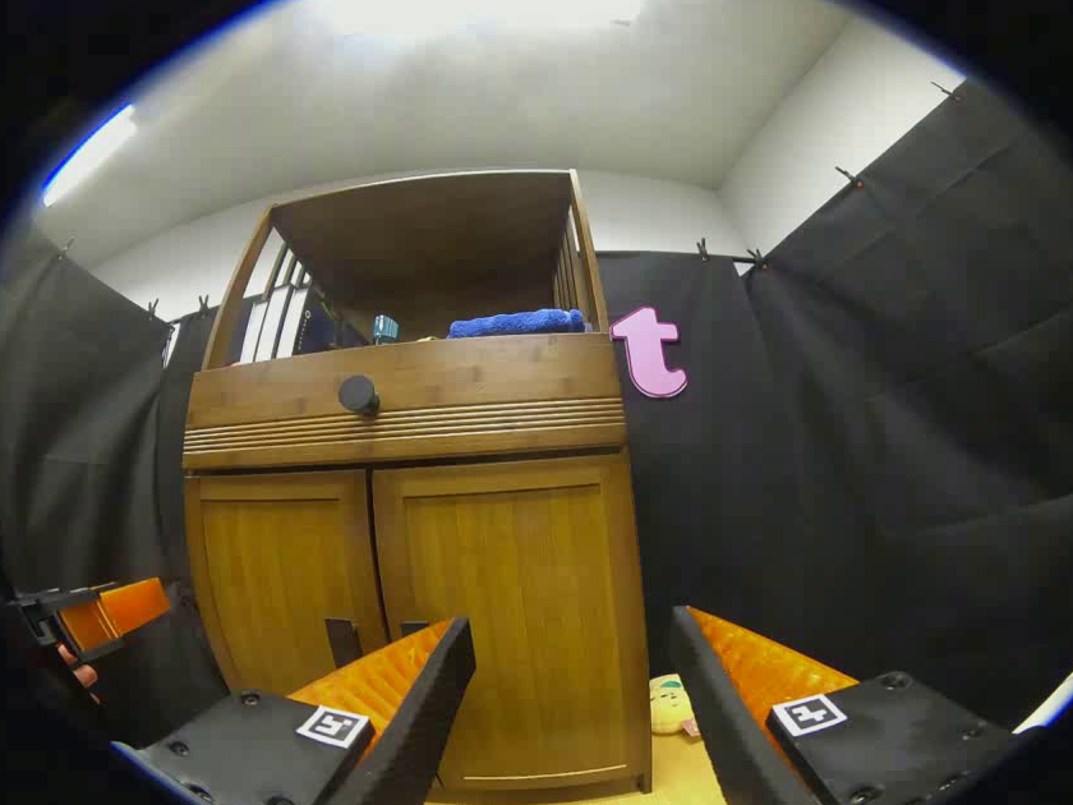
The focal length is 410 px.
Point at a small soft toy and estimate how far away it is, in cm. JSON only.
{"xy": [668, 699], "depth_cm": 62.1}
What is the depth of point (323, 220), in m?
0.571
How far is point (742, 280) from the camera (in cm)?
116.8
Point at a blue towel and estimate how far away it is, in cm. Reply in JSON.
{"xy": [549, 320], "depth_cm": 46.7}
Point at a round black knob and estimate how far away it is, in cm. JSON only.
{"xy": [357, 392], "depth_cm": 35.9}
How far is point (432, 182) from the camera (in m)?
0.545
